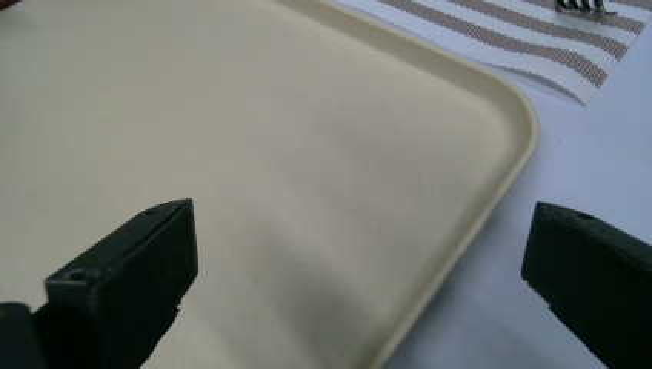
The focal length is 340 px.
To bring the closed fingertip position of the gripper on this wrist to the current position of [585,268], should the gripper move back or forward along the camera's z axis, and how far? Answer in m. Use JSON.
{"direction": "back", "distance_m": 0.042}

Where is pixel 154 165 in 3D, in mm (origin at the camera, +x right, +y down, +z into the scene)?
(-85, -9, 165)

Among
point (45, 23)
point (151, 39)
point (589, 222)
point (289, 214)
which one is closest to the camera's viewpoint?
point (589, 222)

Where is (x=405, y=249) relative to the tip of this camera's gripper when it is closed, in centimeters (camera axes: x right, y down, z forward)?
(2.2, 1.9, 1.8)

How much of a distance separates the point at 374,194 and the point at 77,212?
0.456 feet

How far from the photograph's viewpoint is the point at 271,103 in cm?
17.5

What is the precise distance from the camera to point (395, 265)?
0.128m

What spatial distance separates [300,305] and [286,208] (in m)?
0.041

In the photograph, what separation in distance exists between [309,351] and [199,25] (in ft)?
0.667

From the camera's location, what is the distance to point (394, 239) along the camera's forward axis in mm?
133

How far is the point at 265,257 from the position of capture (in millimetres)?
136

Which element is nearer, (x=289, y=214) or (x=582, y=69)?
(x=289, y=214)

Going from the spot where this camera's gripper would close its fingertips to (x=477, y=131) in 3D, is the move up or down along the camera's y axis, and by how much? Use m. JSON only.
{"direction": "up", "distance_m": 0.031}

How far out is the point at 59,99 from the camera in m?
0.197

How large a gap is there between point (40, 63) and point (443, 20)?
0.837 feet

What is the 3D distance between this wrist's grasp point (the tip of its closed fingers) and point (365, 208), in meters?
0.030

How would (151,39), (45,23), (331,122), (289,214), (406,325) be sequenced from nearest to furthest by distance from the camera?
(406,325) < (289,214) < (331,122) < (151,39) < (45,23)

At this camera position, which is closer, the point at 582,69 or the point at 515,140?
the point at 515,140

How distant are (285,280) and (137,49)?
17.9 cm

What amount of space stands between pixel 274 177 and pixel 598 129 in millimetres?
147

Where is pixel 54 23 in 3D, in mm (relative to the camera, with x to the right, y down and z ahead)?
(-193, -114, 236)

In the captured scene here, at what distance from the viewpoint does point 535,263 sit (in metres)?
0.083

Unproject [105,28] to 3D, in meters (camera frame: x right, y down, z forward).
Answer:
(-0.150, -0.106, 0.226)

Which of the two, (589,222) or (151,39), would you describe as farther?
(151,39)

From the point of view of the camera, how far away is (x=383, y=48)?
18.1cm

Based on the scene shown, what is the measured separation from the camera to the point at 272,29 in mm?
203

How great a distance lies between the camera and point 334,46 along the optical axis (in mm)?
189
